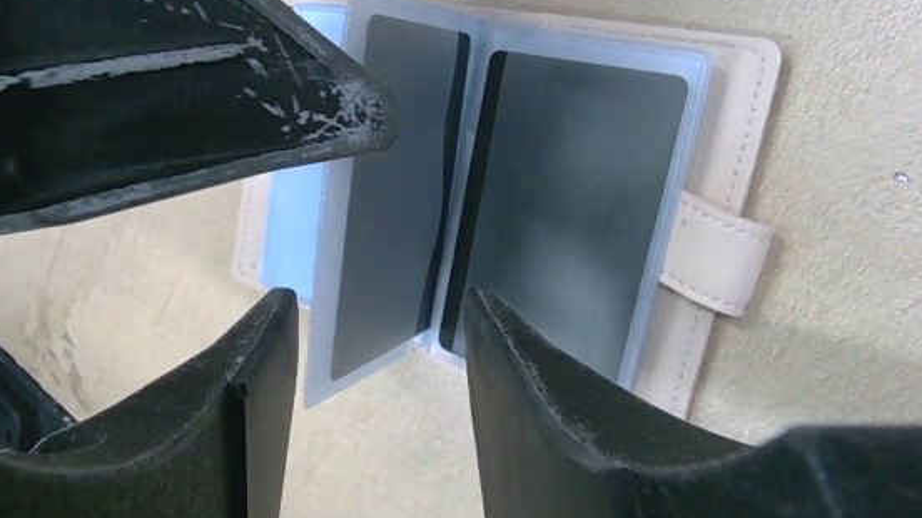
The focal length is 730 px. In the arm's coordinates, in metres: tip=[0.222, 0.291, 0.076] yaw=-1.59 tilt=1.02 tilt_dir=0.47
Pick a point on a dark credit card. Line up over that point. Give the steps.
Dark credit card: pixel (577, 208)
Going straight down, the gripper lands at: (513, 276)
Error right in the picture: about 0.019 m
Error up in the picture: about 0.018 m
Picture right, in the arm's axes = (cos(yaw), sin(yaw)) = (cos(-1.59), sin(-1.59)) = (-0.019, -1.000)
Picture up, in the arm's axes = (-sin(yaw), cos(yaw)) = (1.000, -0.019)
Move = error right * picture right + error up * picture up = 0.019 * (-0.019, -1.000) + 0.018 * (1.000, -0.019) = (0.018, -0.019) m
Goal = tip + move = (0.222, 0.291) + (0.018, -0.019) = (0.240, 0.272) m
Length of the move = sqrt(0.018^2 + (-0.019)^2) = 0.026 m
Lined up before moving (within 0.02 m)? 0.026 >= 0.02, so no
